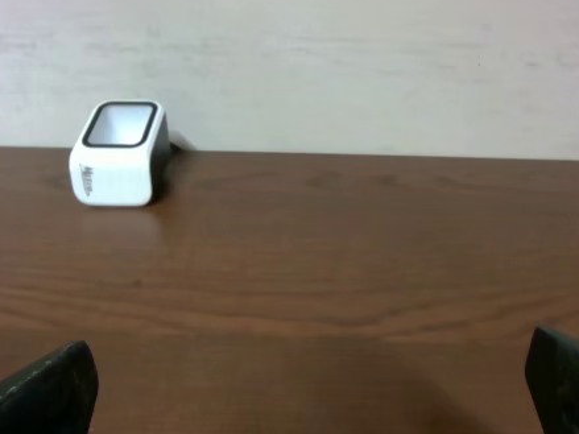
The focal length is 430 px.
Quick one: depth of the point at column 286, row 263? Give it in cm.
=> Around 39.5 centimetres.
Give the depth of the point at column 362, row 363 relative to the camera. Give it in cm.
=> It's 29.7 centimetres away.
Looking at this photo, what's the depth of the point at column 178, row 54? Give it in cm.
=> Its depth is about 54.7 centimetres.
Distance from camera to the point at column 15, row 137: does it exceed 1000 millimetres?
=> No
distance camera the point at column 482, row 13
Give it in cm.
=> I'd estimate 50.2 centimetres.
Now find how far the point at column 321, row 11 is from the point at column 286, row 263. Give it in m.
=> Estimated: 0.314 metres.
